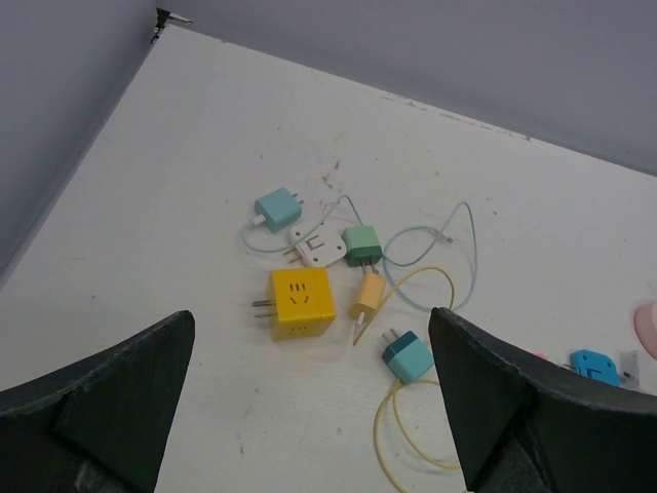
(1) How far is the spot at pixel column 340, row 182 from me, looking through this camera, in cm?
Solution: ~56.5 cm
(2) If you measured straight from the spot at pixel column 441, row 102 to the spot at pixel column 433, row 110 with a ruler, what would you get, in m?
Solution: ~0.055 m
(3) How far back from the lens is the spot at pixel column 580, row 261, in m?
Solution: ~0.609 m
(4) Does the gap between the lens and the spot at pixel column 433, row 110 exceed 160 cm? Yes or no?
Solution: No
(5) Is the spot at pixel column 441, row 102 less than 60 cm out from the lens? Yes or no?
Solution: No
